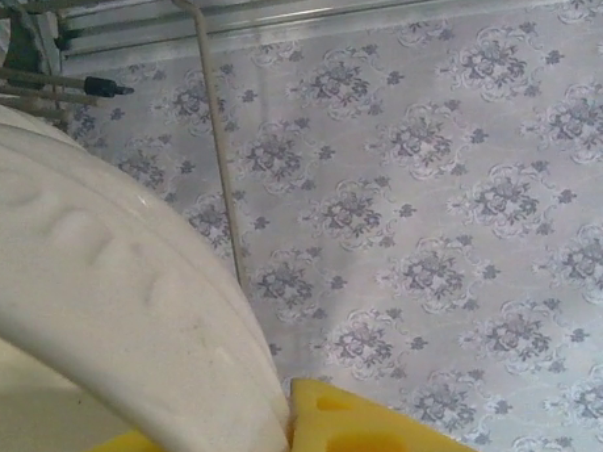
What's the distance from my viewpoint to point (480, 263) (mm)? Roughly 449 millimetres from the viewpoint.
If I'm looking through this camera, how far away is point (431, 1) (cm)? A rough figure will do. It's roughly 43 centimetres from the lens.
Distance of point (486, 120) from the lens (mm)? Around 443 millimetres.
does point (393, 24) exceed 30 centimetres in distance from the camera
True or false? True
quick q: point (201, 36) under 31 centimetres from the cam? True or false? False
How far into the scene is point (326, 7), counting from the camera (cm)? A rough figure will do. 43 centimetres or so.
